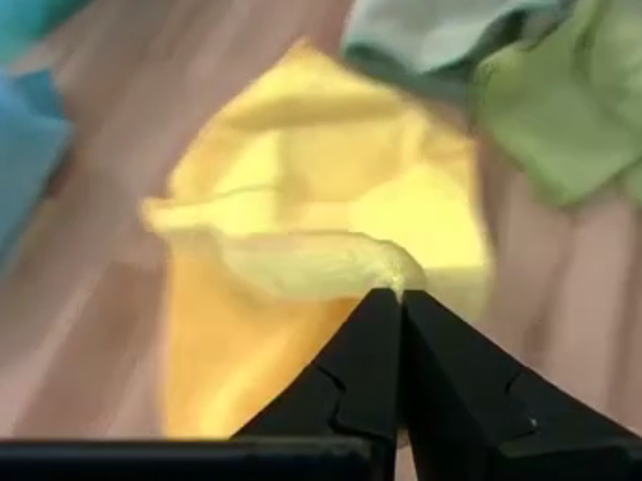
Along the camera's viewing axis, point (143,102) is 0.401m out.
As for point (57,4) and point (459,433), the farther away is point (57,4).
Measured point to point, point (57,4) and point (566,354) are 0.400m apart.
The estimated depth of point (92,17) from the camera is 0.419m.
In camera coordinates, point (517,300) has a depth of 0.382m.
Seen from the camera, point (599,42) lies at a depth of 0.413m.
